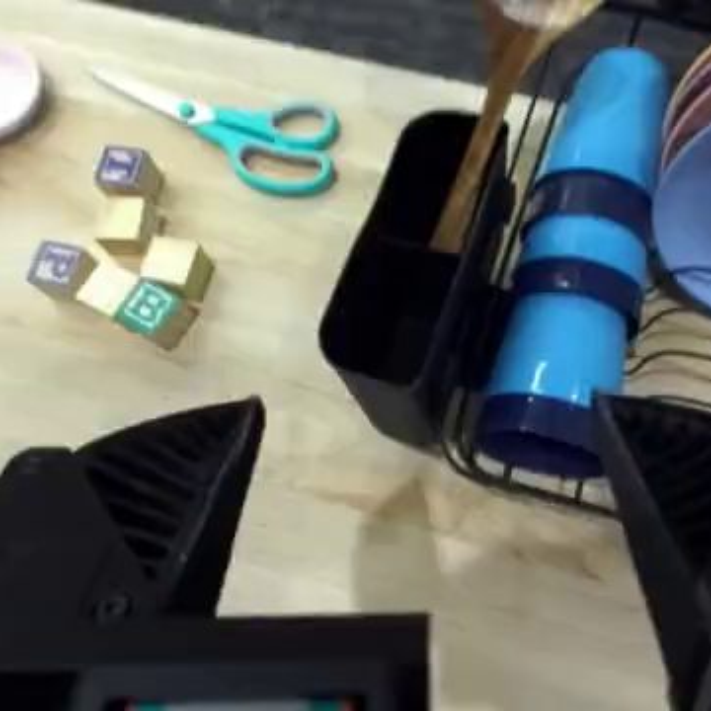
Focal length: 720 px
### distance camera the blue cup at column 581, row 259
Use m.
0.377 meters.

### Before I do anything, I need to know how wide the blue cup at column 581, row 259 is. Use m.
0.066 meters.

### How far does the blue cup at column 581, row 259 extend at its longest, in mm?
261 millimeters.

